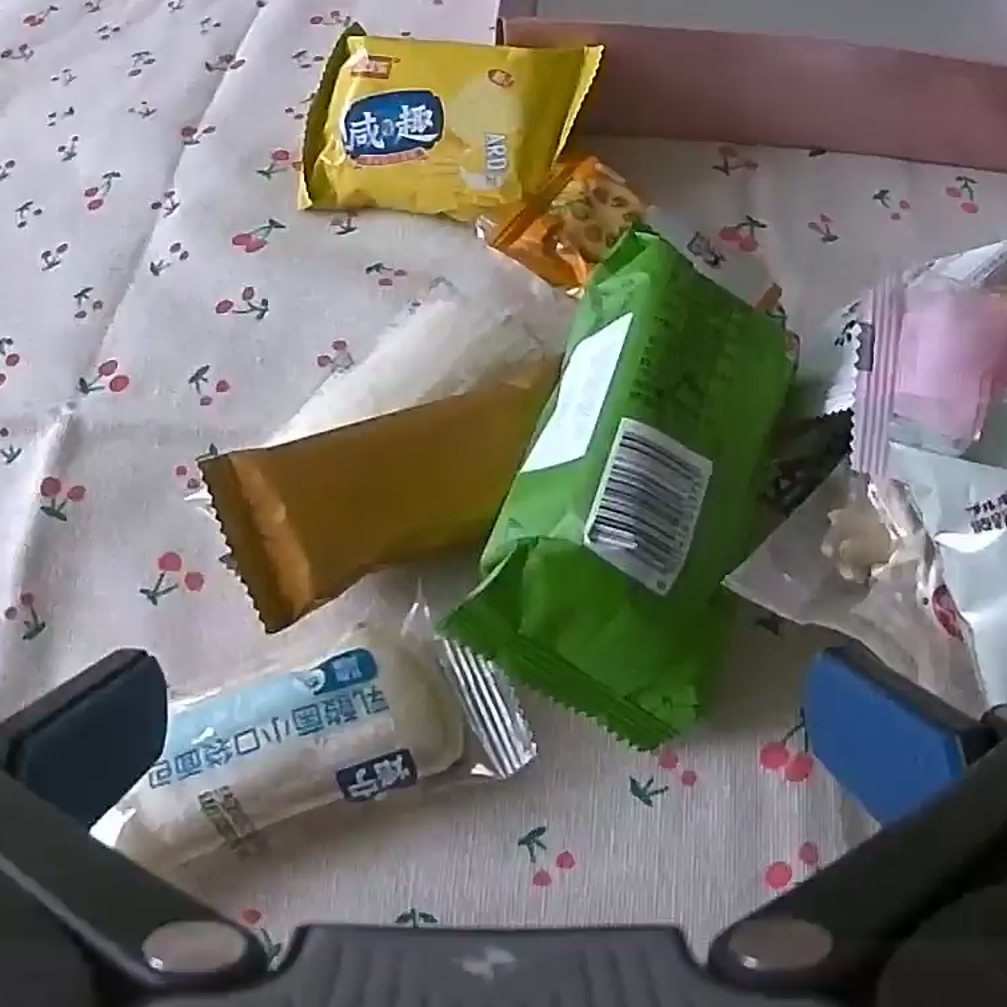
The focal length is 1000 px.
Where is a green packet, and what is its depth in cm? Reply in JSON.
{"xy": [642, 482], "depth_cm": 19.3}
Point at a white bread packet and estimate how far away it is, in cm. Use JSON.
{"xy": [295, 755], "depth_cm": 19.6}
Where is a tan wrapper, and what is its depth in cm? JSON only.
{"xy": [362, 508], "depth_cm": 22.0}
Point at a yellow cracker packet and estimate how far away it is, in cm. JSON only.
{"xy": [442, 128], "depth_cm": 29.2}
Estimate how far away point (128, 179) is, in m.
0.34
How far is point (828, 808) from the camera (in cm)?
19.6
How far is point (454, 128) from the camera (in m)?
0.29
